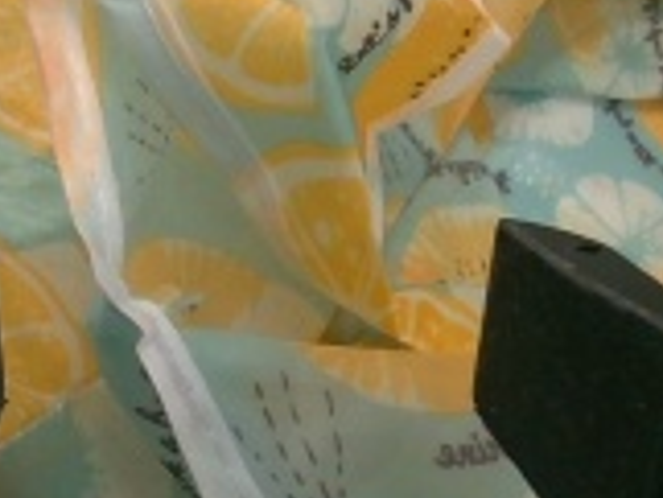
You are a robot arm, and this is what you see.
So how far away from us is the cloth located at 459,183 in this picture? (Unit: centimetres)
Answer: 19.6
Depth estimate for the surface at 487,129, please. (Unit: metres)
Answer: 0.217
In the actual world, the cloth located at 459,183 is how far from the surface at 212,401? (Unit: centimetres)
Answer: 10.3
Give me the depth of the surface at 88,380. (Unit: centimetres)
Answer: 13.4
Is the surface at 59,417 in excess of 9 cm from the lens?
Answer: Yes.
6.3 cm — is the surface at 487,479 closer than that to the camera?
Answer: No.
